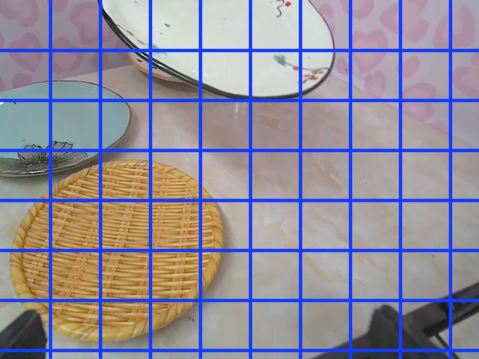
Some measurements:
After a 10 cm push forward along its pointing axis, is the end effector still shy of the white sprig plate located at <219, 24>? yes
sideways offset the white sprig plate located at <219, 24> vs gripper right 1.8 cm
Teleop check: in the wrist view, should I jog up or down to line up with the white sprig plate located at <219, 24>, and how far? up 4.5 cm
